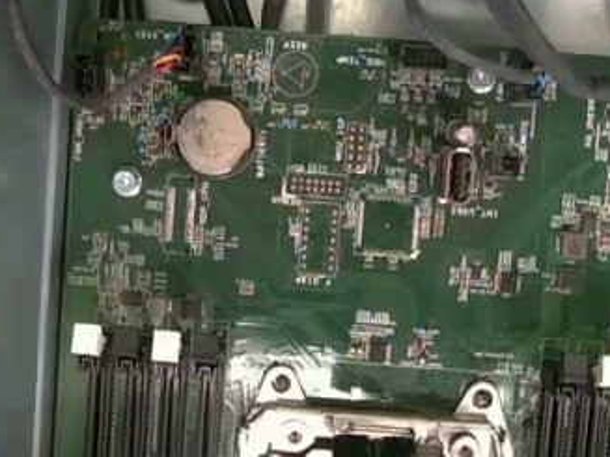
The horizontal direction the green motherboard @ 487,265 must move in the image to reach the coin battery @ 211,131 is left.
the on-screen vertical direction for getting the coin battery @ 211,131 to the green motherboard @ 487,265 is down
